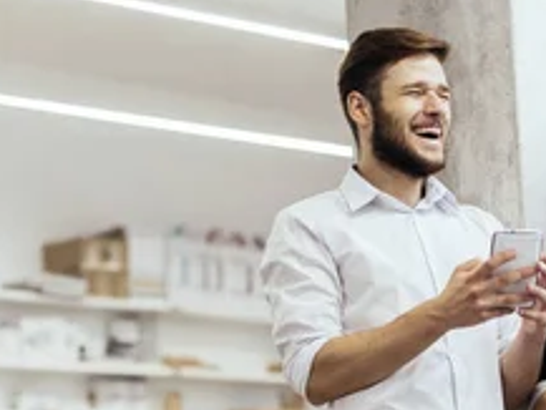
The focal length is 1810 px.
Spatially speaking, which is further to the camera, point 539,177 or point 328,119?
point 328,119

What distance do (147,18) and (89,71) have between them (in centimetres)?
99

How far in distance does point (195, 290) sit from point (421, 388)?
20.0 ft

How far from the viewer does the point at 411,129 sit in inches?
114

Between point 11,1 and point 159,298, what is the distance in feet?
6.12

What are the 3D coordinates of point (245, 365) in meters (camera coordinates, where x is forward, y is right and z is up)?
(9.24, -0.14, -0.82)

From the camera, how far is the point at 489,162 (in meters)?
3.61

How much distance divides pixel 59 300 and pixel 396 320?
5645mm

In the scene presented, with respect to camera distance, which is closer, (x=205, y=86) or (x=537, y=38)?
(x=537, y=38)

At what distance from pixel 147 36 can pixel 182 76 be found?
747mm

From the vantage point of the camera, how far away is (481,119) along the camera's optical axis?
3638mm

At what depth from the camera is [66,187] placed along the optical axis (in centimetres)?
868

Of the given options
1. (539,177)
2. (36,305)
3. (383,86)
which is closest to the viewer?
(383,86)

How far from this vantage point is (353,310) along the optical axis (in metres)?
2.87

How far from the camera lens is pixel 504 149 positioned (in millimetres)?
3585

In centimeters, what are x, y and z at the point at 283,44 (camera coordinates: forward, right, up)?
(813, 4, 72)

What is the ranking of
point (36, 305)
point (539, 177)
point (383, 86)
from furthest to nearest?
point (36, 305) > point (539, 177) > point (383, 86)

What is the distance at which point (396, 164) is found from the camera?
292 centimetres

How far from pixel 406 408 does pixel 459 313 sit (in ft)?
0.75

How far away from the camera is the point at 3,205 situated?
27.7 ft

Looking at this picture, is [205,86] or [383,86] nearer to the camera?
[383,86]

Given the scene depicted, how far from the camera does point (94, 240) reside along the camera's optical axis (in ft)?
27.9

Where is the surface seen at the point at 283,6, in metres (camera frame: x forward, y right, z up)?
(7.57, 0.04, 0.83)
